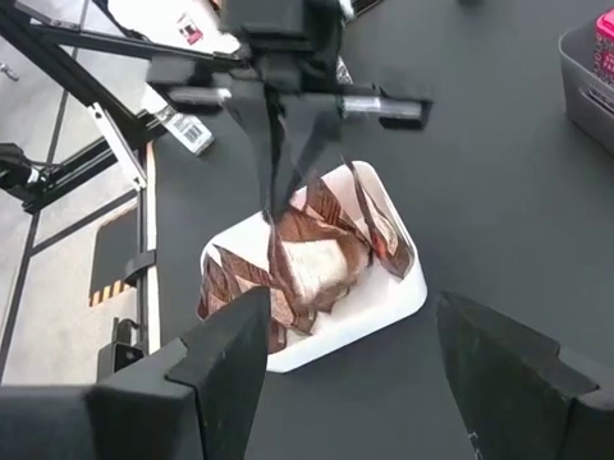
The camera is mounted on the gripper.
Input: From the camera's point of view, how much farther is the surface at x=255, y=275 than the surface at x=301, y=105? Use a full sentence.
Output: The distance from the camera to the surface at x=255, y=275 exceeds that to the surface at x=301, y=105 by 0.126 m.
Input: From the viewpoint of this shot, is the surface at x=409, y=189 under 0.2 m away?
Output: no
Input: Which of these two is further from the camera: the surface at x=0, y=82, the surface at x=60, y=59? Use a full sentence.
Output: Between the surface at x=0, y=82 and the surface at x=60, y=59, the object deeper in the scene is the surface at x=0, y=82.
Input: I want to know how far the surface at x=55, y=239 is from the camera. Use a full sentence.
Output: The surface at x=55, y=239 has a depth from the camera of 2.413 m.
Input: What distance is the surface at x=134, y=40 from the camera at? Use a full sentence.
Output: From where the picture was taken, the surface at x=134, y=40 is about 0.624 m away.
